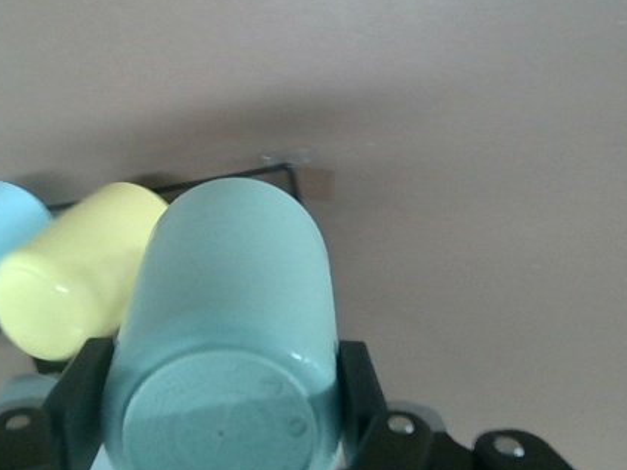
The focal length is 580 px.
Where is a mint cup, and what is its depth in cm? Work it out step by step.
Location: (227, 292)
Edges: (116, 345), (338, 345)
Size in pixels = 338 - 116 = 222 px
True size ≈ 5.4 cm
Depth = focal length * true size / size in pixels = 580 * 5.4 / 222 = 14.1 cm
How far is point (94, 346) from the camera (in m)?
0.148
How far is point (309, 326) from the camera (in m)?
0.138
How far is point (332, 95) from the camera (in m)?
0.397
